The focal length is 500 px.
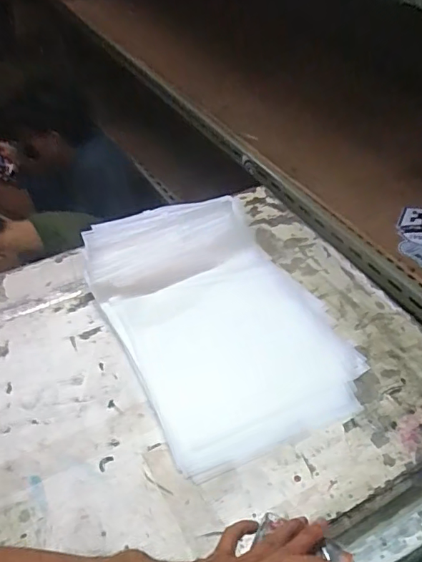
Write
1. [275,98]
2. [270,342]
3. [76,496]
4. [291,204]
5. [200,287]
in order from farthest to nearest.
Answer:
1. [275,98]
2. [291,204]
3. [200,287]
4. [270,342]
5. [76,496]

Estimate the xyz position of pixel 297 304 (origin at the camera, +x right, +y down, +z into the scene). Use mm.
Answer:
(140, 40, 798)

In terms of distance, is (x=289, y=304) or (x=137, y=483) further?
(x=289, y=304)

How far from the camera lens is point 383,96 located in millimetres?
1067

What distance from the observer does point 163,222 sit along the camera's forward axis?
834 mm

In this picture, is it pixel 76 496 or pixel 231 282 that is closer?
pixel 76 496

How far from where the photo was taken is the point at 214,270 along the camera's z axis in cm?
83.4

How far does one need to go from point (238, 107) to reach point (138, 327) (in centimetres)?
82.8

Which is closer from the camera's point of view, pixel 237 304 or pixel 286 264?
pixel 237 304

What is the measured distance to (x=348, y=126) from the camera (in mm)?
1185

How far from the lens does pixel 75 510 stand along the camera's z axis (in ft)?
1.924

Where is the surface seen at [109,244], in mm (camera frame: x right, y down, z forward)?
(-155, -52, 800)

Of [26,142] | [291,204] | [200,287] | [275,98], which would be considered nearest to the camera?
[200,287]

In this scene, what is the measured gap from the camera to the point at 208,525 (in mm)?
557

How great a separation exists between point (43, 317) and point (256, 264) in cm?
35.3

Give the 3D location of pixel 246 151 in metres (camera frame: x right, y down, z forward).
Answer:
(0.078, -0.266, 1.090)

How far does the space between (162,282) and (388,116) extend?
2.031 ft

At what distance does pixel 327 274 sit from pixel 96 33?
43.56 inches

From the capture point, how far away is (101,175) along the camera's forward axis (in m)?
1.792

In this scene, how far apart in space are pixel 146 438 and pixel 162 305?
0.742 ft

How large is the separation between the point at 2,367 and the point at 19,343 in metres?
0.051

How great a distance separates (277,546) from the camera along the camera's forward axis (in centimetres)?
42.8

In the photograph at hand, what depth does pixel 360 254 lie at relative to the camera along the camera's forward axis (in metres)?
0.869
